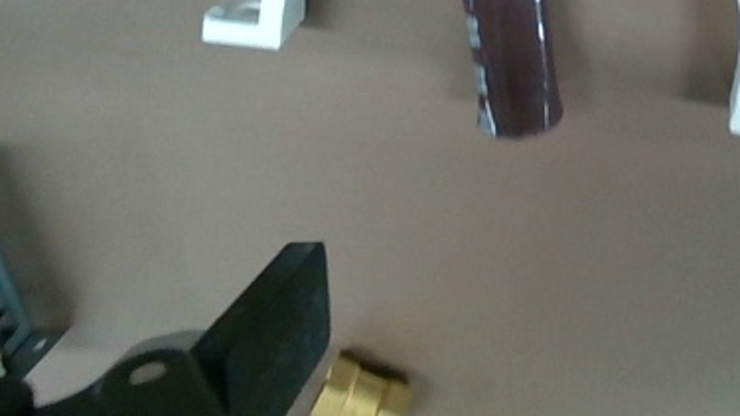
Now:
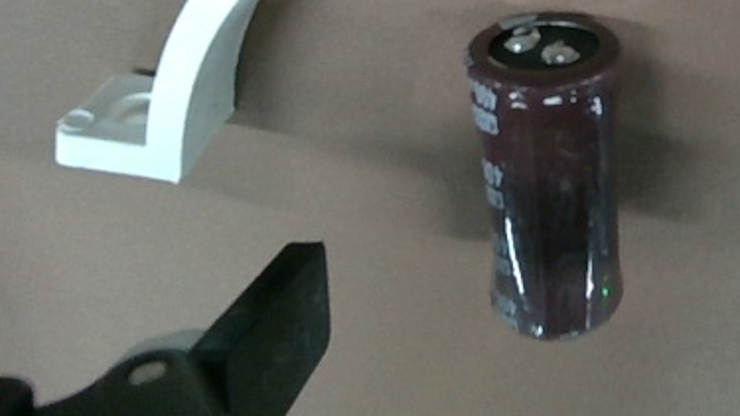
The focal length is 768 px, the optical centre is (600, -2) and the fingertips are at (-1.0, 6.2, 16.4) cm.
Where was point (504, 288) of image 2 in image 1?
[484, 106]
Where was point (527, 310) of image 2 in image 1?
[499, 119]
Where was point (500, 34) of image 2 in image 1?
out of view
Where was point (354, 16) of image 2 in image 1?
out of view
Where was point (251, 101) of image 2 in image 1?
[316, 10]
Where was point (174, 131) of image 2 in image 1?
[276, 14]
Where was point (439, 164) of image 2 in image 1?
[441, 46]
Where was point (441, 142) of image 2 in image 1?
[441, 31]
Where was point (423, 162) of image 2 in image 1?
[430, 45]
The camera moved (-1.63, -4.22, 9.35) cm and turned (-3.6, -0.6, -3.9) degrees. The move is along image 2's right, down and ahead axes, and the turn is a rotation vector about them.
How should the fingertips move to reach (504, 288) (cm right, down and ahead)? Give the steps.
Match in image 1: (484, 106)
Lens distortion: small
With the camera's turn undone = (484, 106) rotated by (3.6, 0.6, 3.9) degrees = (488, 49)
Shift in y = 49 − 288 = -239 px
Pixels from centre = 49 − (-2) = 51 px
Depth = (focal length × move down − pixels from centre × move ahead) ÷ shift = (768 × (-4.22) − 51 × 9.35) ÷ (-239) = (-3240.96 − 476.85) ÷ (-239) = -3717.81 ÷ (-239) = 15.6 cm
Right of the camera = (x − centre x) × depth ÷ focal length = (504 − 600) × 15.6 ÷ 768 = -1.9 cm
Down from the camera = (y − centre y) × depth ÷ focal length = (288 − (-2)) × 15.6 ÷ 768 = 5.9 cm
Offset = (right, down, depth) − fingertips = (-1.9, 5.9, 15.6) − (-1.0, 6.2, 16.4) = (-0.9, -0.3, -0.8) cm
Between the fingers? yes
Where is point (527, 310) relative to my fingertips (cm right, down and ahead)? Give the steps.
Match in image 1: (499, 119)
Lens distortion: small
With the camera's turn undone = (499, 119) rotated by (3.6, 0.6, 3.9) degrees = (502, 63)
Shift in y = 63 − 310 = -247 px
Pixels from centre = 63 − (-2) = 65 px
Depth = (focal length × move down − pixels from centre × move ahead) ÷ shift = (768 × (-4.22) − 65 × 9.35) ÷ (-247) = (-3240.96 − 607.75) ÷ (-247) = -3848.71 ÷ (-247) = 15.6 cm
Right of the camera = (x − centre x) × depth ÷ focal length = (527 − 600) × 15.6 ÷ 768 = -1.5 cm
Down from the camera = (y − centre y) × depth ÷ focal length = (310 − (-2)) × 15.6 ÷ 768 = 6.3 cm
Offset = (right, down, depth) − fingertips = (-1.5, 6.3, 15.6) − (-1.0, 6.2, 16.4) = (-0.5, 0.1, -0.8) cm
Between the fingers? yes
